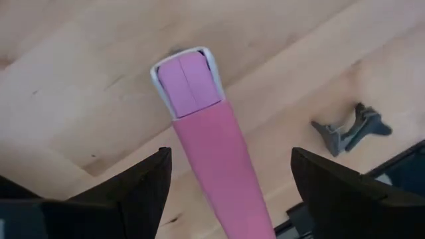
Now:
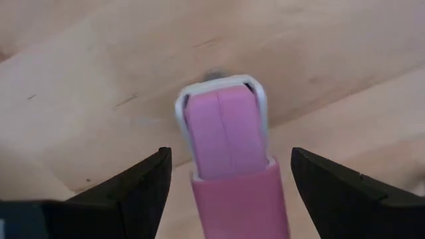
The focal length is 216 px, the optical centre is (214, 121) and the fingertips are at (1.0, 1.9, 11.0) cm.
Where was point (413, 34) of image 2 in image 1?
out of view
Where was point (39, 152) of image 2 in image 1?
[48, 139]
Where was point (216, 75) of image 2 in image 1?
[177, 51]
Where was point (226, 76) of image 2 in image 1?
[184, 49]
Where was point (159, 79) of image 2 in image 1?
[136, 61]
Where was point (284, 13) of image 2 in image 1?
out of view
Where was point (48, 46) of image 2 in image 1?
[43, 48]
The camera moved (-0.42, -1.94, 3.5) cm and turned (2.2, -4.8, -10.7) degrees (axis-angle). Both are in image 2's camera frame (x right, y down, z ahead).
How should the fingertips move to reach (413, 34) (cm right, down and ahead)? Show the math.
Same point in image 1: out of view, so can't triangulate
Depth by eye ≈ 10.1 cm
Right of the camera = (x - centre x) × depth / focal length = (413 - 214) × 10.1 / 216 = 9.3 cm
Down from the camera = (y - centre y) × depth / focal length = (34 - 121) × 10.1 / 216 = -4.1 cm
Offset = (right, down, depth) - fingertips = (9.3, -4.1, 10.1) - (1.0, 1.9, 11.0) = (8.3, -6.0, -0.9) cm
Between the fingers? no
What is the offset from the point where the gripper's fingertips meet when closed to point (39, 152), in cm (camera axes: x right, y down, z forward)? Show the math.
Same point in image 1: (48, 139)
Lens distortion: small
Without the rotation = (48, 139) rotated by (-2.2, 4.8, 10.7) degrees = (74, 118)
Parallax in x = 74 - 39 = 35 px
Pixels from centre = 74 - 214 = -140 px
Depth = (focal length × move right - pixels from centre × move ahead) / parallax = (216 × (-0.42) - (-140) × 3.5) / 35 = (-90.72 - (-490)) / 35 = 399.28 / 35 = 11.4 cm
Right of the camera ≈ -9.4 cm
Down from the camera ≈ 1.6 cm
Offset = (right, down, depth) - fingertips = (-9.4, 1.6, 11.4) - (1.0, 1.9, 11.0) = (-10.4, -0.3, 0.4) cm
Between the fingers? no
